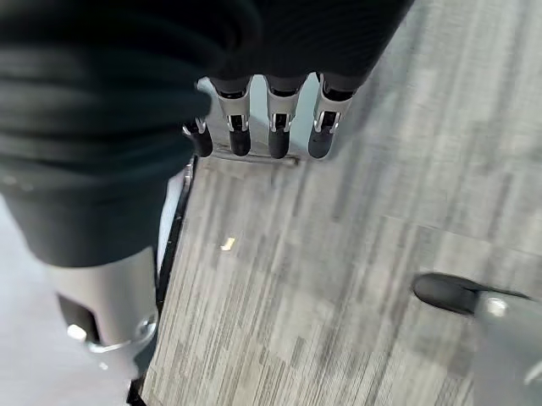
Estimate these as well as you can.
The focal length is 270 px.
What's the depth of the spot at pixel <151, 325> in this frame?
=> 9.1 cm
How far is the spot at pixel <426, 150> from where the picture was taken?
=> 56.4 cm
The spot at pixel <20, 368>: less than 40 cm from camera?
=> nope
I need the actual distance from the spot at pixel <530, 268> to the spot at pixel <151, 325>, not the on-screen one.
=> 64.1 cm
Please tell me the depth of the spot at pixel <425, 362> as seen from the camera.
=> 54.9 cm
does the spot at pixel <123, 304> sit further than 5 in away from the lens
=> nope
